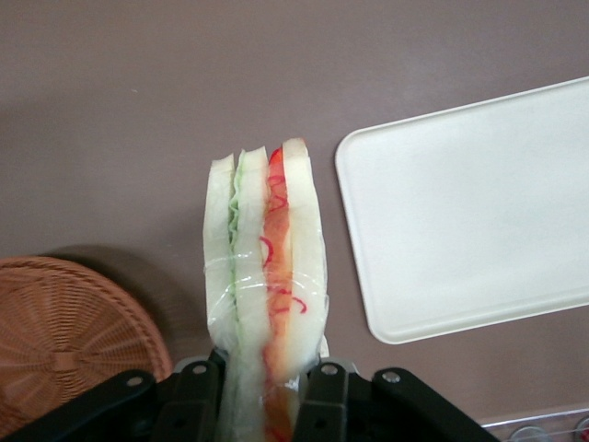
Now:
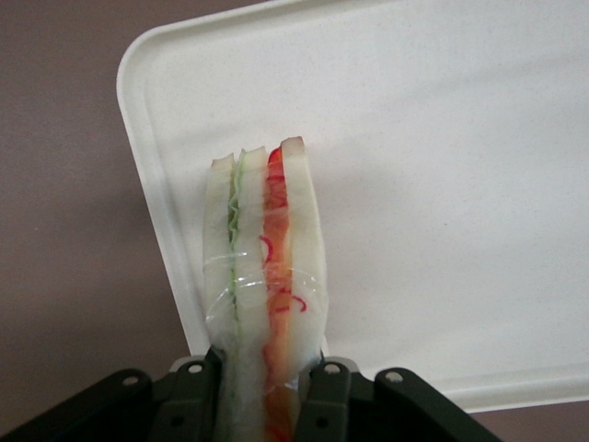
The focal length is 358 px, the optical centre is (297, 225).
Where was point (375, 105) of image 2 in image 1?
[460, 159]
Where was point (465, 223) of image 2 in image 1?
[507, 216]
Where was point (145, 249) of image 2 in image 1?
[337, 239]
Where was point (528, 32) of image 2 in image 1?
[532, 124]
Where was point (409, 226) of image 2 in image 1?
[478, 220]
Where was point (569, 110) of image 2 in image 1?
[554, 159]
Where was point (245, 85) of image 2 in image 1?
[396, 152]
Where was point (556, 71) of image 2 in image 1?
[546, 141]
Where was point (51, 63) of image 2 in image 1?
hidden
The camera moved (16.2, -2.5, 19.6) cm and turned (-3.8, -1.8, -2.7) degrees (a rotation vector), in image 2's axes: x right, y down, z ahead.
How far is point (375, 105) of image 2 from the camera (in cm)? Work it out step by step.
Same point in image 1: (460, 159)
Lens distortion: small
Corrected for the turn = (460, 159) rotated by (3.8, 1.8, 2.7) degrees = (480, 141)
Shift in x = 480 - 375 = 105 px
Pixels from centre = 480 - 297 = 183 px
Depth = (focal length * move right - pixels from centre * move ahead) / shift = (358 * 16.2 - 183 * 19.6) / 105 = (5799.6 - 3586.8) / 105 = 2212.8 / 105 = 21.1 cm
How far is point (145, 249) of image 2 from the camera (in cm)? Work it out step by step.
Same point in image 1: (337, 239)
Lens distortion: small
Corrected for the turn = (337, 239) rotated by (3.8, 1.8, 2.7) degrees = (348, 217)
Shift in x = 348 - 145 = 203 px
Pixels from centre = 348 - 297 = 51 px
Depth = (focal length * move right - pixels from centre * move ahead) / shift = (358 * 16.2 - 51 * 19.6) / 203 = (5799.6 - 999.6) / 203 = 4800 / 203 = 23.6 cm
